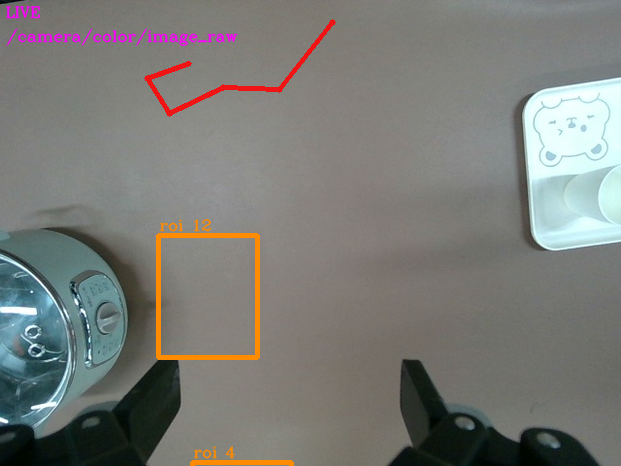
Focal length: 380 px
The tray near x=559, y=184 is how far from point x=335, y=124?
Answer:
about 0.326m
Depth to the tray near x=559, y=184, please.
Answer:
about 0.524m
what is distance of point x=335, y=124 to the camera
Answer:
about 0.524m
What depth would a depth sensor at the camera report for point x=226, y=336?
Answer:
about 0.565m
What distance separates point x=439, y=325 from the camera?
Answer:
about 0.553m
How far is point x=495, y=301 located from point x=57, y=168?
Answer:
about 0.667m
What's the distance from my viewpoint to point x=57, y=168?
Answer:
about 0.542m
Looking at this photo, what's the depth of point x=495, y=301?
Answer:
about 0.547m
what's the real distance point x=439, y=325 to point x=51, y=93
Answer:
about 0.650m
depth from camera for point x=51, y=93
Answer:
about 0.530m
